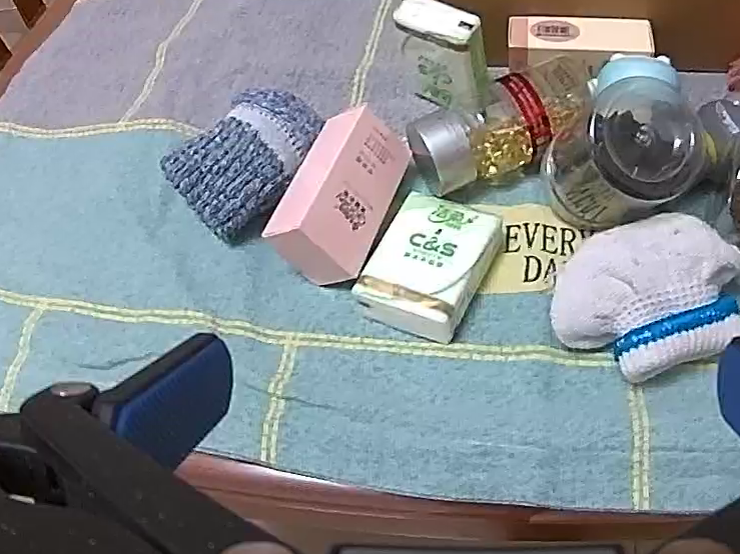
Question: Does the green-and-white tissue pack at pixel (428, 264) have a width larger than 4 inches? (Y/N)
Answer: N

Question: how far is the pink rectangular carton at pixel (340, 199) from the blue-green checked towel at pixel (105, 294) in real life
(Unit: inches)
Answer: about 5.3 inches

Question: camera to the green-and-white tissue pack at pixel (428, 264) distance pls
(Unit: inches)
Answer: about 12.7 inches

